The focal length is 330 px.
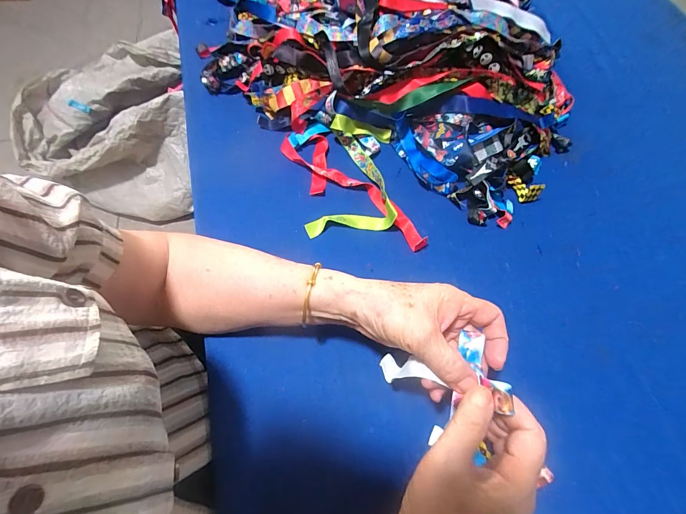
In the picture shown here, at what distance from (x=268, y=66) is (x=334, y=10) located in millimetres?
113

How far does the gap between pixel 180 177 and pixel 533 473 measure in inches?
48.26

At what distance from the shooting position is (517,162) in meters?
0.471

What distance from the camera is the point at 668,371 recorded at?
14.89 inches

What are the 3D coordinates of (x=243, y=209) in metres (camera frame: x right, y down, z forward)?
(-0.132, -0.062, 0.439)

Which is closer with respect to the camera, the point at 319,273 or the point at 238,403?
the point at 319,273

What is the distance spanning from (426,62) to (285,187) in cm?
24.6

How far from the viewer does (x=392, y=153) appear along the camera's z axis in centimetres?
48.9

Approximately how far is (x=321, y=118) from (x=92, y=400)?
42.4 cm

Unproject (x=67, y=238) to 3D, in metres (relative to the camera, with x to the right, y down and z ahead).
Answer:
(-0.187, -0.012, 0.225)

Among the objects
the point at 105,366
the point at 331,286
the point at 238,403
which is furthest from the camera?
the point at 238,403

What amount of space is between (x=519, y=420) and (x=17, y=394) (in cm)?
30.7

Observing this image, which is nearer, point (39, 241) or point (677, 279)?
point (39, 241)

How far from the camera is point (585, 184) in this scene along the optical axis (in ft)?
1.621

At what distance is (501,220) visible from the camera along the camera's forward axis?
17.28 inches

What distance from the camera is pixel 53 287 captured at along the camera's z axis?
18.9 cm

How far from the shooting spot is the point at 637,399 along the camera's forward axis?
36.1 cm

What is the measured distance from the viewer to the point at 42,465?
0.168m

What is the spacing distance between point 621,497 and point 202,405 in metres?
0.430

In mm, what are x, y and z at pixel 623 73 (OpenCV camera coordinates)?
(517, -337, 610)

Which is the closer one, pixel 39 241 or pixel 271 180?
pixel 39 241

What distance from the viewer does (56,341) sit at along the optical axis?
0.575 ft

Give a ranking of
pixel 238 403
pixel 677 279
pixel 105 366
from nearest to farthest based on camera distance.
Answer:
pixel 105 366, pixel 238 403, pixel 677 279
